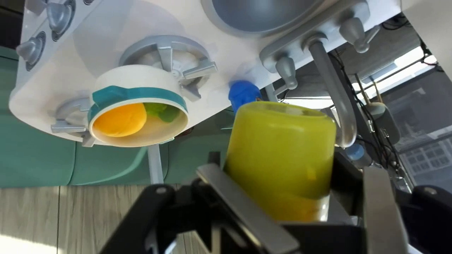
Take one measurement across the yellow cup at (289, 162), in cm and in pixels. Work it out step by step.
Real size ~ 5.3 cm
Edges: (226, 156), (332, 167)
Size in pixels = sqrt((332 - 226)**2 + (167 - 156)**2) = 107 px
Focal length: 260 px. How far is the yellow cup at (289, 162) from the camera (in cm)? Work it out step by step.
Distance from the camera = focal length * real size / size in pixels = 260 * 5.3 / 107 = 12.9 cm
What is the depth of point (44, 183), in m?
1.79
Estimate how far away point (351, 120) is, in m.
0.33
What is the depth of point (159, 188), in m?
0.11
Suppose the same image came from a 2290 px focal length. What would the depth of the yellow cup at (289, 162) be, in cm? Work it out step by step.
Distance from the camera = focal length * real size / size in pixels = 2290 * 5.3 / 107 = 113.4 cm
